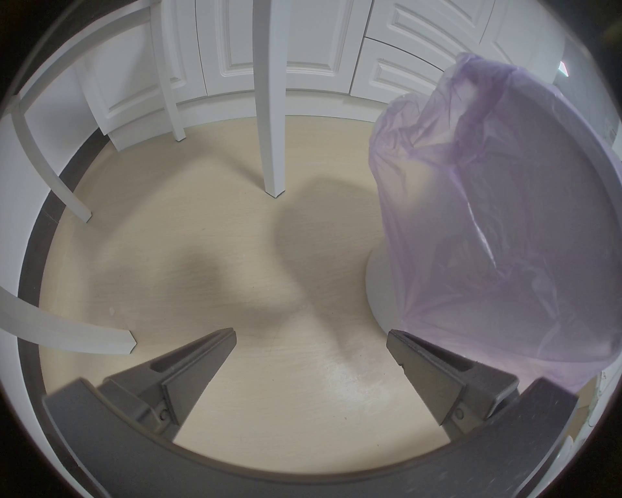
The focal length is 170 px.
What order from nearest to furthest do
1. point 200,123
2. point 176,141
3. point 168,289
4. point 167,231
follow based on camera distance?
point 168,289, point 167,231, point 176,141, point 200,123

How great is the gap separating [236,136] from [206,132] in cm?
11.0

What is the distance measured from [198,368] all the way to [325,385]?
0.17m

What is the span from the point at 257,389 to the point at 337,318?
131 mm

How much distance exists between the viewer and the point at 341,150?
369 mm

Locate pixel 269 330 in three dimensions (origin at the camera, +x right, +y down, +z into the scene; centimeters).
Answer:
(-4.9, 9.7, 18.7)

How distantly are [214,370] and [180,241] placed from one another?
0.23 metres

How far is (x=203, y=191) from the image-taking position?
26.6cm

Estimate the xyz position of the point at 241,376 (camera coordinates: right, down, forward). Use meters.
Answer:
(-0.081, 0.148, 0.159)

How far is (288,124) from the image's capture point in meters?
0.41

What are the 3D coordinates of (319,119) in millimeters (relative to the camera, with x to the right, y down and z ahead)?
(26, -403, 442)

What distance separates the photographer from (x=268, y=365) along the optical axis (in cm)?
16.9

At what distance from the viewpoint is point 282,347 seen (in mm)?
180

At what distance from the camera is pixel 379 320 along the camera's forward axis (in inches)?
7.72

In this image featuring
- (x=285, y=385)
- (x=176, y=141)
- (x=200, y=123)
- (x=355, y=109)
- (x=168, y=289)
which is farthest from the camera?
(x=355, y=109)

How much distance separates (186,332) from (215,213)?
183 millimetres

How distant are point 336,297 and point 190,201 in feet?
0.96

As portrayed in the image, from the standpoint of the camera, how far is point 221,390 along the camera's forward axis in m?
0.15

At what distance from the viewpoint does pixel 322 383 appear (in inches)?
6.53

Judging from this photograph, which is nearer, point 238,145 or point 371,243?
point 371,243

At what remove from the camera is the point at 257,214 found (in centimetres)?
25.6

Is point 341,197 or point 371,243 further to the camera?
point 341,197

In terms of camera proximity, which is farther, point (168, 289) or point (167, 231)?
point (167, 231)
